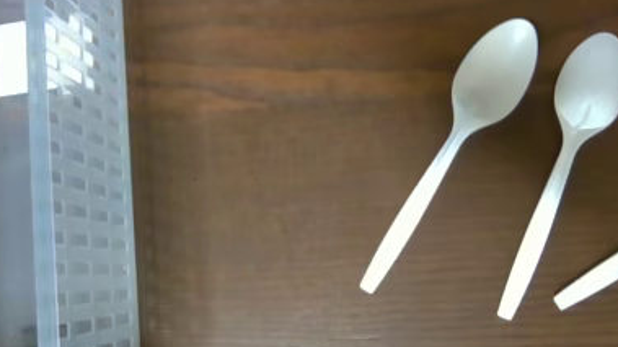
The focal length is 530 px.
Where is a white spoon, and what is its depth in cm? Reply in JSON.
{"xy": [493, 75], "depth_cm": 28.4}
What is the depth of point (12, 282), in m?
0.30
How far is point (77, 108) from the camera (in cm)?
25.2
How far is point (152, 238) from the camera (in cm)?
30.4
